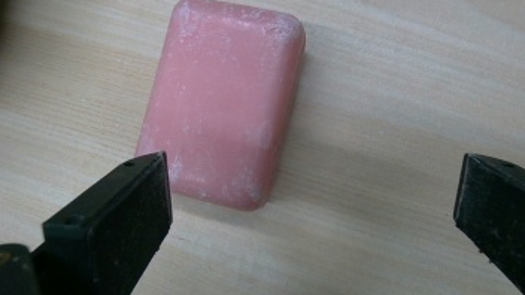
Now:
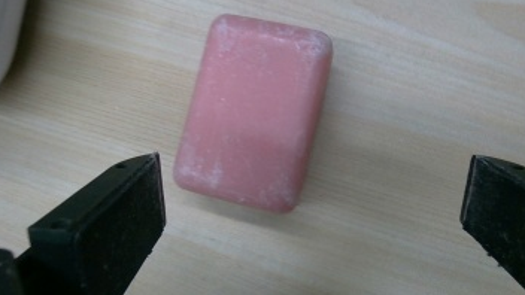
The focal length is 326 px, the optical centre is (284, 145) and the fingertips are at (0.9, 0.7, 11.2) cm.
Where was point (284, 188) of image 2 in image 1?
[248, 183]
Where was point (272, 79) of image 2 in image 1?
[236, 66]
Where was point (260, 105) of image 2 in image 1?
[223, 93]
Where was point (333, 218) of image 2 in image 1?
[308, 216]
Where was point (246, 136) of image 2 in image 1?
[208, 126]
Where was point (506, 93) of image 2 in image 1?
[494, 81]
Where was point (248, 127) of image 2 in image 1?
[210, 117]
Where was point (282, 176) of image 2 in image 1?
[246, 170]
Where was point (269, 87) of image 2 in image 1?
[232, 74]
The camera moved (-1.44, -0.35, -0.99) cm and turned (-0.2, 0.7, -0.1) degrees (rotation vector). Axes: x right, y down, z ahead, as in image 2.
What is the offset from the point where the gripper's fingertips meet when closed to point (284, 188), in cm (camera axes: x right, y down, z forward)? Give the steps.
In image 1: (248, 183)
Lens distortion: small
Corrected for the turn = (248, 183) rotated by (0.2, -0.7, 0.1) degrees = (244, 182)
Disparity in x = 244 − 284 = -40 px
Pixels from centre = 244 − 284 = -40 px
Depth = (focal length × move right − pixels from centre × move ahead) / disparity = (326 × (-1.44) − (-40) × (-0.99)) / (-40) = (-469.44 − 39.6) / (-40) = -509.04 / (-40) = 12.7 cm
Right of the camera = (x − centre x) × depth / focal length = (284 − 284) × 12.7 / 326 = 0.0 cm
Down from the camera = (y − centre y) × depth / focal length = (188 − 145) × 12.7 / 326 = 1.7 cm
From the fingertips = (right, down, depth) − fingertips = (0.0, 1.7, 12.7) − (0.9, 0.7, 11.2) = (-0.9, 1.0, 1.5) cm
Between the fingers? maybe
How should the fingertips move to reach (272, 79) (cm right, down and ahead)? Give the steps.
In image 1: (236, 66)
Lens distortion: small
Corrected for the turn = (236, 66) rotated by (0.2, -0.7, 0.1) degrees = (232, 65)
Disparity in x = 232 − 272 = -40 px
Pixels from centre = 232 − 284 = -52 px
Depth = (focal length × move right − pixels from centre × move ahead) / disparity = (326 × (-1.44) − (-52) × (-0.99)) / (-40) = (-469.44 − 51.48) / (-40) = -520.92 / (-40) = 13.0 cm
Right of the camera = (x − centre x) × depth / focal length = (272 − 284) × 13.0 / 326 = -0.5 cm
Down from the camera = (y − centre y) × depth / focal length = (79 − 145) × 13.0 / 326 = -2.6 cm
From the fingertips = (right, down, depth) − fingertips = (-0.5, -2.6, 13.0) − (0.9, 0.7, 11.2) = (-1.4, -3.3, 1.8) cm
Between the fingers? no
